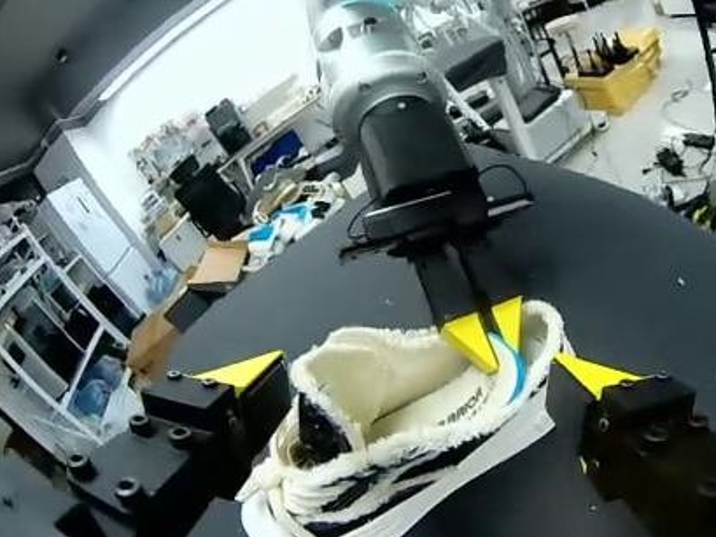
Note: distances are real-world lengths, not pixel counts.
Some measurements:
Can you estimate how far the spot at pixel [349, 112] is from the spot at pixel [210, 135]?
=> approx 470 centimetres
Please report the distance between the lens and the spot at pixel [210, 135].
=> The camera is 427 centimetres from the spot at pixel [210, 135].
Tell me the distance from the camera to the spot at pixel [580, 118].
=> That's 150 centimetres.
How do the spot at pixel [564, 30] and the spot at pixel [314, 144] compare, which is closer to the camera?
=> The spot at pixel [564, 30], it seems.
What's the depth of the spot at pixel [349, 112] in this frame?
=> Around 26 centimetres.
